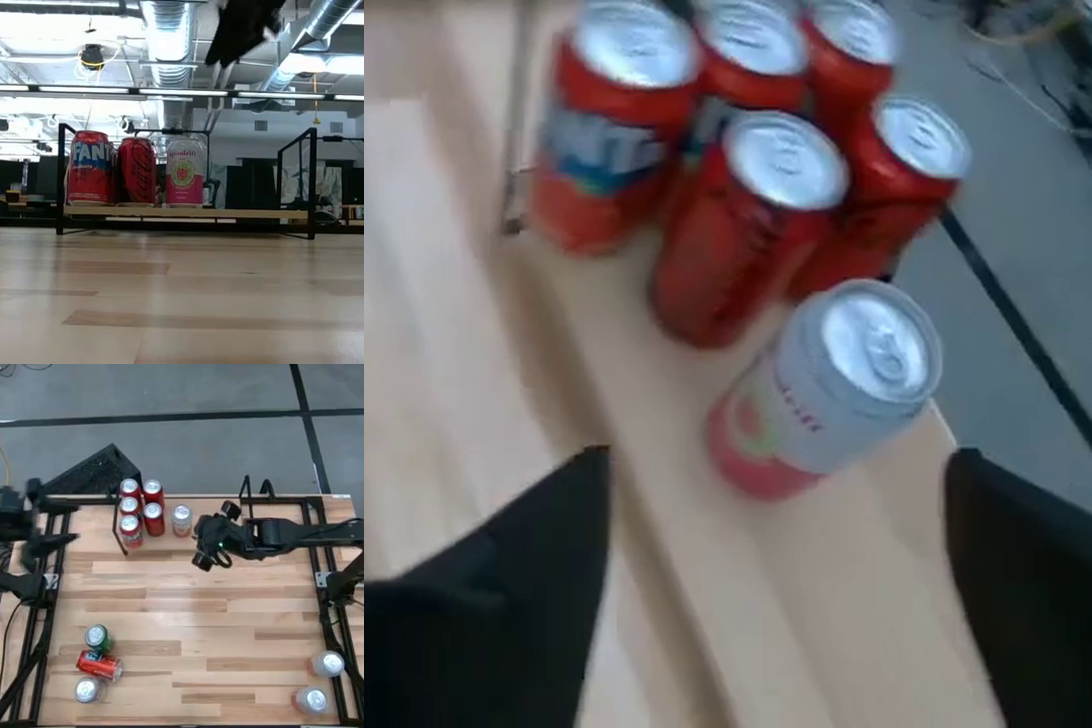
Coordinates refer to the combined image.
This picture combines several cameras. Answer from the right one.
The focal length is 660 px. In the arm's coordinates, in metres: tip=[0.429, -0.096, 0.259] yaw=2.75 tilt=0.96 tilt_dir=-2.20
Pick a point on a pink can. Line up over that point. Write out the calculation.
Pink can: pixel (826, 395)
Going straight down, the gripper lands at: (569, 667)
Error right in the picture ~ 0.066 m
Error up in the picture ~ 0.083 m
Picture right, in the arm's axes = (cos(yaw), sin(yaw)) = (cos(2.75), sin(2.75)) = (-0.924, 0.382)
Picture up, in the arm's axes = (-sin(yaw), cos(yaw)) = (-0.382, -0.924)
Move = error right * picture right + error up * picture up = 0.066 * (-0.924, 0.382) + 0.083 * (-0.382, -0.924) = (-0.093, -0.051) m
New position = tip + move = (0.429, -0.096) + (-0.093, -0.051) = (0.336, -0.147) m
Distance to move = sqrt((-0.093)**2 + (-0.051)**2) = 0.106 m
Lined up to begin with (within 0.02 m)? 0.106 >= 0.02, so no
